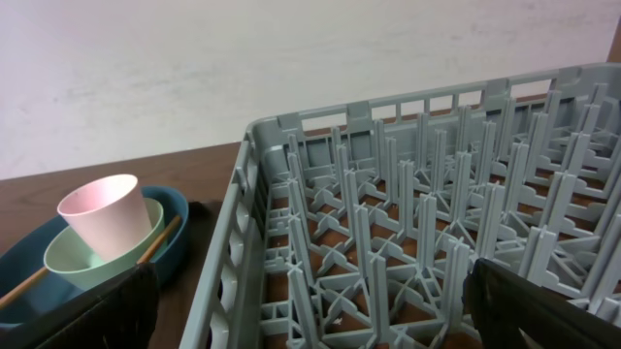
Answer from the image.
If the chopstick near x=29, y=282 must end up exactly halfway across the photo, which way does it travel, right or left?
Right.
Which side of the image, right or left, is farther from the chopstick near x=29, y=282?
Right.
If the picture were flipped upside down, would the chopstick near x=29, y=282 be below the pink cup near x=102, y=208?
No.
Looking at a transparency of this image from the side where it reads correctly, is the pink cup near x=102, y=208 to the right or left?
Left.
